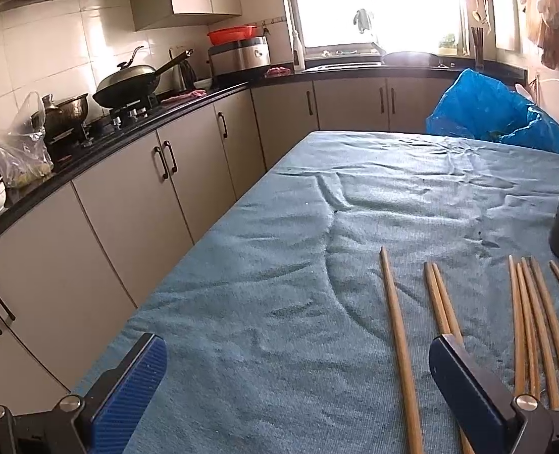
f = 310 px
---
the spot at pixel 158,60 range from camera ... 158.8 centimetres.
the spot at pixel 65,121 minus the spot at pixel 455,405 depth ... 74.1 centimetres.
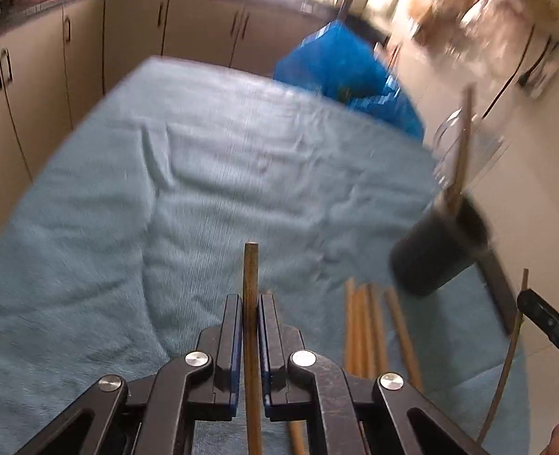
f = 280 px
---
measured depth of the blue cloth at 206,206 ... 26.3 centimetres.
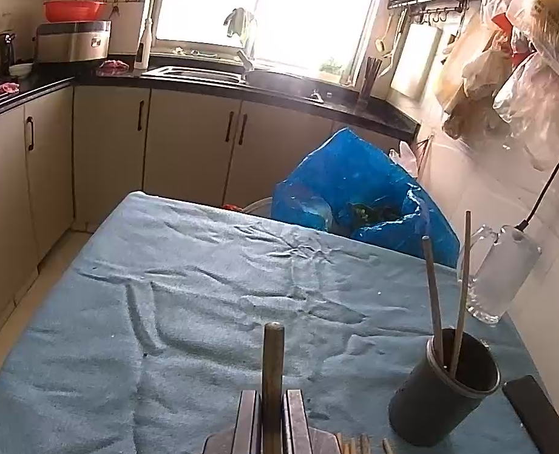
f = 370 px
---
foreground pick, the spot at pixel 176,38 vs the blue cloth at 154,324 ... The blue cloth at 154,324.
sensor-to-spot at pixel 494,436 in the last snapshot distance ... 33.6 centimetres.
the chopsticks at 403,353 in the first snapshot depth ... 18.4 centimetres.
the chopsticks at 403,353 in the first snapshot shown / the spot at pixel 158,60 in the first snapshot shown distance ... 196.8 centimetres.
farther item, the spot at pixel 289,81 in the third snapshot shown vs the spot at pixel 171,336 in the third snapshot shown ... The spot at pixel 289,81 in the third snapshot shown.
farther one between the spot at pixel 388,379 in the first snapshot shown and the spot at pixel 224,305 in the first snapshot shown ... The spot at pixel 224,305 in the first snapshot shown.
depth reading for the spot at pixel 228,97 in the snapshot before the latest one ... 40.4 centimetres.
